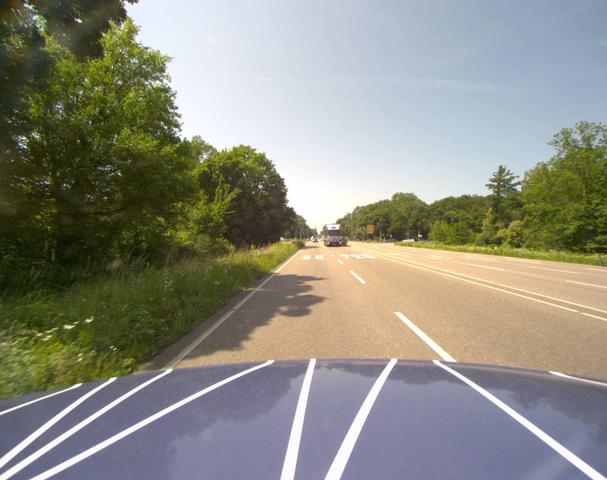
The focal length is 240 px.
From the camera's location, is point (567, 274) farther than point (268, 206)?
No

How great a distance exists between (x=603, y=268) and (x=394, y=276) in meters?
17.4

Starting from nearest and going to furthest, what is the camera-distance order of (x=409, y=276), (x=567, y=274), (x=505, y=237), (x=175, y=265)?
(x=409, y=276) < (x=567, y=274) < (x=175, y=265) < (x=505, y=237)

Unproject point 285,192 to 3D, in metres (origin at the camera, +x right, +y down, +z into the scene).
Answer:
(-2.85, -7.55, 38.46)

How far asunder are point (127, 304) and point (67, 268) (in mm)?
9807

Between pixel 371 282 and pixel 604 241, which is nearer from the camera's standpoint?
pixel 371 282

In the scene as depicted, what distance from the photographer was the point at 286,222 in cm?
4208

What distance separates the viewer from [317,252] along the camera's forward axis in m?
27.0

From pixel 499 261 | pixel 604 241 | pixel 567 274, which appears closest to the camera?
pixel 567 274

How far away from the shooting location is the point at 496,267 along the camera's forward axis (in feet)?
46.3

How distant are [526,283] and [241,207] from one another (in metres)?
29.6

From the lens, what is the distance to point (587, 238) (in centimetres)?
2747

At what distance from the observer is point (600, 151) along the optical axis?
85.7 ft

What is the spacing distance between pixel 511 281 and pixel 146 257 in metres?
20.4

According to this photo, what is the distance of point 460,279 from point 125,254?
73.3 ft

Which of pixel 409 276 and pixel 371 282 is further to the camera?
pixel 409 276

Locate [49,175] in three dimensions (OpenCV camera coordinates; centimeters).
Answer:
(-917, -233, 905)

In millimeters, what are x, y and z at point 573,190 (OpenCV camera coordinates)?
(32526, -5919, 27383)

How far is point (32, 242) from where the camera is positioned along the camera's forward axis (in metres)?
10.1

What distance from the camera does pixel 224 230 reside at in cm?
2525

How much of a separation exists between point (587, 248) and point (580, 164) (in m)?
9.41

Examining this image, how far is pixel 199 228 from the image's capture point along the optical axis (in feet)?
74.8

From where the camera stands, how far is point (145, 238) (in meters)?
19.7
